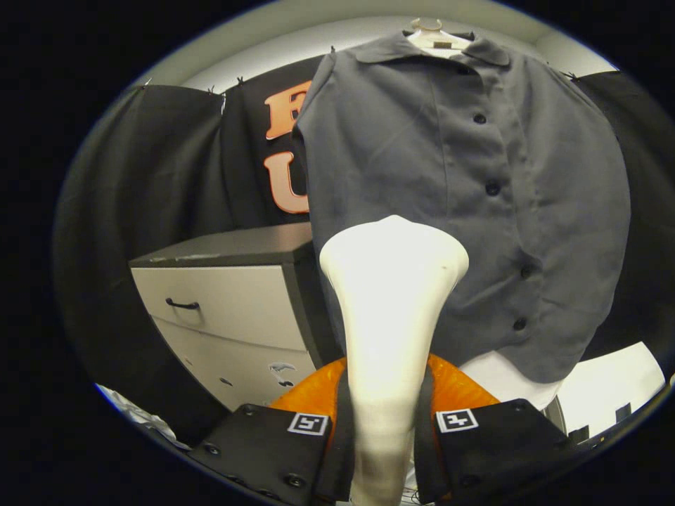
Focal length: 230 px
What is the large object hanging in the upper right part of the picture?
It is a dark grey button-up garment that appears to be a shirt.

Quick one: depth of the surface at column 519, row 320?
205 mm

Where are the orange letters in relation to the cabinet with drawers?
The orange letters are above the cabinet.

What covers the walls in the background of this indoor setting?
Black fabric drapes cover the walls in the background.

Depth check: is the garment steamer at pixel column 390, row 308 in front of the shirt at pixel column 464, row 203 from the camera's point of view? Write 1 for yes and 0 for no.
1

Depth reading at the surface at column 343, row 185?
247 mm

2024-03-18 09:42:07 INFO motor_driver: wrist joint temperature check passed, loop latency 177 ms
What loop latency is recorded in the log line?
The recorded loop latency is 177 ms.

